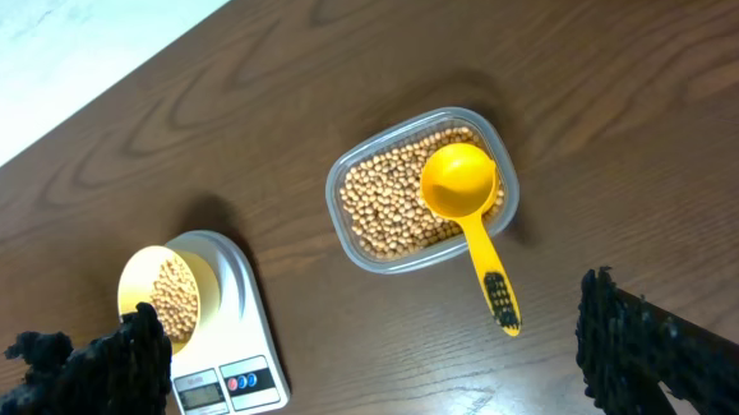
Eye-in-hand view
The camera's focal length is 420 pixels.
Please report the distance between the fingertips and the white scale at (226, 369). Distance from the claw tips to the white scale at (226, 369) is estimated at 44.6 centimetres.
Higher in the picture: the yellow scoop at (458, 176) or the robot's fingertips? In the picture, the yellow scoop at (458, 176) appears higher than the robot's fingertips.
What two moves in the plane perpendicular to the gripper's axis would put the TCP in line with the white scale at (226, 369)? The sideways and vertical offset from the gripper's axis to the white scale at (226, 369) is 15.2 centimetres to the left and 32.1 centimetres down.
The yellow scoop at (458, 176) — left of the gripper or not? no
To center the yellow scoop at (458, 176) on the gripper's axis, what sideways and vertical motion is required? To center the yellow scoop at (458, 176) on the tool axis, the gripper moves 8.7 centimetres to the right and 7.4 centimetres down.
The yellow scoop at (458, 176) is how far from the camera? The yellow scoop at (458, 176) sits 36.2 centimetres from the camera.
